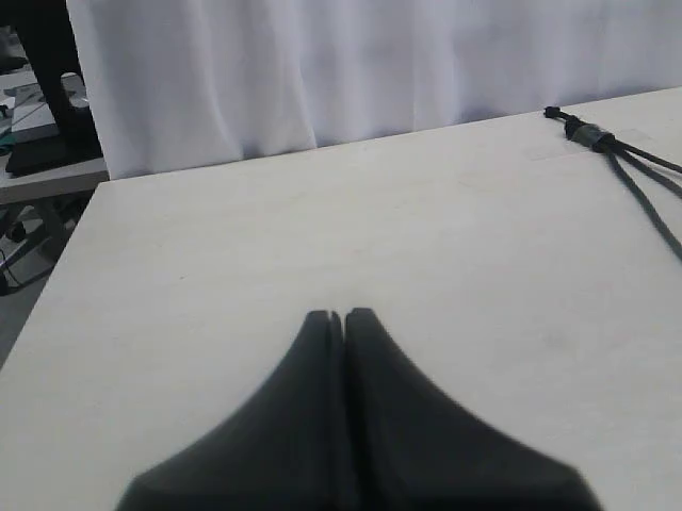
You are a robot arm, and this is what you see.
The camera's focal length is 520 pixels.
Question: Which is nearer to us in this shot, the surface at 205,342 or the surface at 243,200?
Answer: The surface at 205,342.

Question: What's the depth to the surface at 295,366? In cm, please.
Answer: About 8.8 centimetres.

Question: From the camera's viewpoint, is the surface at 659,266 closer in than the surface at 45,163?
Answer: Yes.

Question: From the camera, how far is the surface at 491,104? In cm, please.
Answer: About 66.8 centimetres.

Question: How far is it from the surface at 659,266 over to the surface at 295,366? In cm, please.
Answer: About 40.9 centimetres.

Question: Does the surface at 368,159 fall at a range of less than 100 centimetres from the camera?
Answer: Yes.

